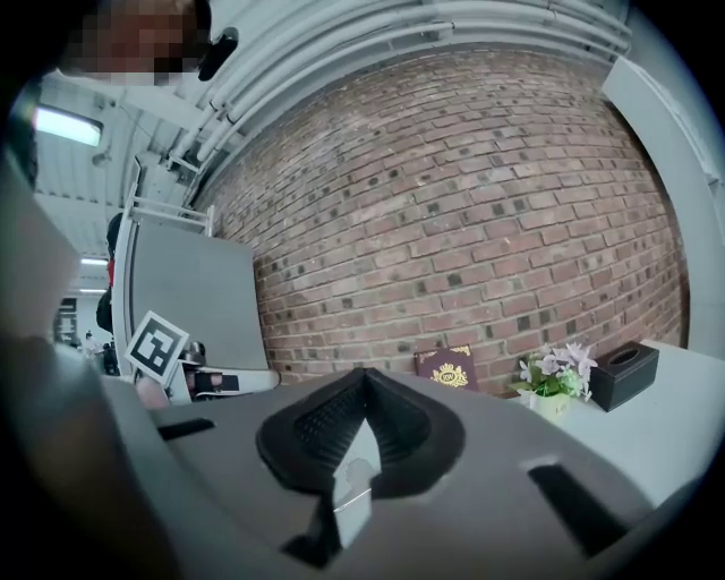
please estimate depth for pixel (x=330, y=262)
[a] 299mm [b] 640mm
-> b
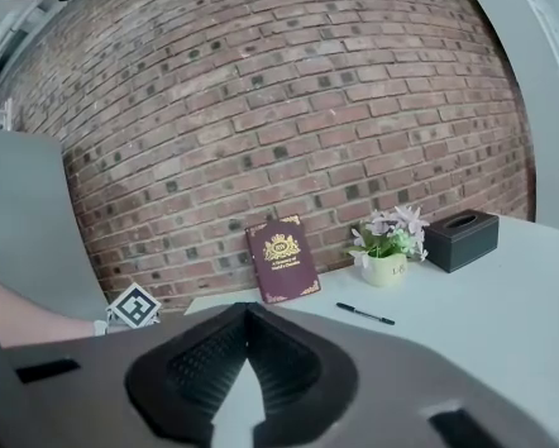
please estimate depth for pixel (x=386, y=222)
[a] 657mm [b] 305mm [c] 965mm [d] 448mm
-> d
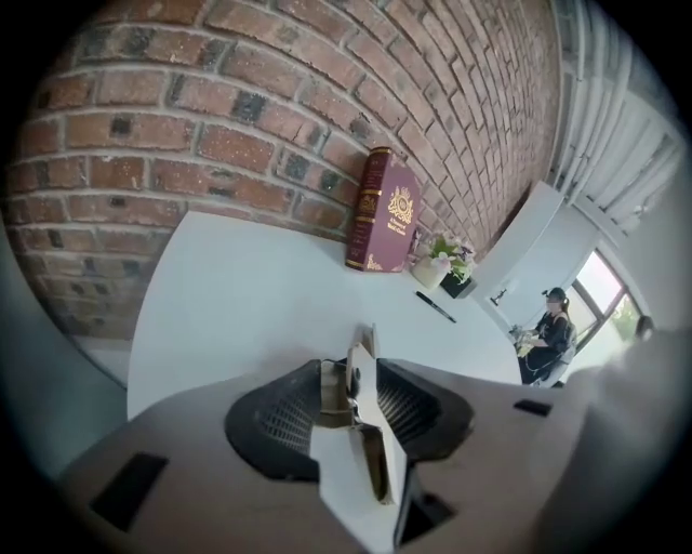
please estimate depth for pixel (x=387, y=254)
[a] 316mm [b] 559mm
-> a
